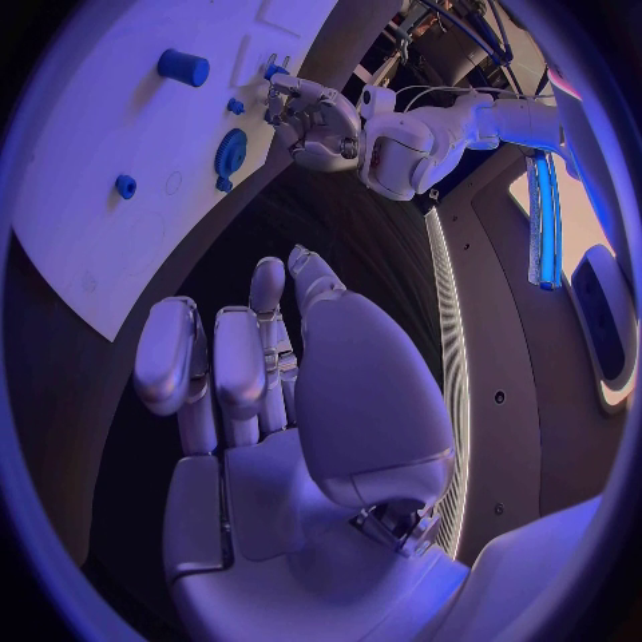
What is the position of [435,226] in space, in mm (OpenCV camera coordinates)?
(1815, -1149, 2250)

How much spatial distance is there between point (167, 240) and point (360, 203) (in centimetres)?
137.8

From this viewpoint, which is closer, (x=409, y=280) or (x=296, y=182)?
(x=296, y=182)

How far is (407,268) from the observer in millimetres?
1408

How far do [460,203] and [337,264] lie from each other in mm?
2586

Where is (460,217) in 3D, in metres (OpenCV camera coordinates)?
(2.033, -1.167, 1.890)

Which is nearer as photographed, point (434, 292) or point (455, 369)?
point (455, 369)

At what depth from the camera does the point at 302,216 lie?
0.85 m

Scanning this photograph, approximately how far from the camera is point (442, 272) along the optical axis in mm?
1794

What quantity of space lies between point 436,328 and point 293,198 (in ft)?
4.87

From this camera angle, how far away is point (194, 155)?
0.14 metres

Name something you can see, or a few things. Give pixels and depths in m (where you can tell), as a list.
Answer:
- disc (229, 157): 0.191 m
- cylinder (182, 64)

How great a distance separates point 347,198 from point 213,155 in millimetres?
1181

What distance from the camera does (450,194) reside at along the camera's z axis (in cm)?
226.1

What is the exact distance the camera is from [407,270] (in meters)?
1.39

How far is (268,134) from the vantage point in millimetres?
268

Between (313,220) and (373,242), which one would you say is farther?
(373,242)

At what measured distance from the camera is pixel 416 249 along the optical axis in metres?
1.71
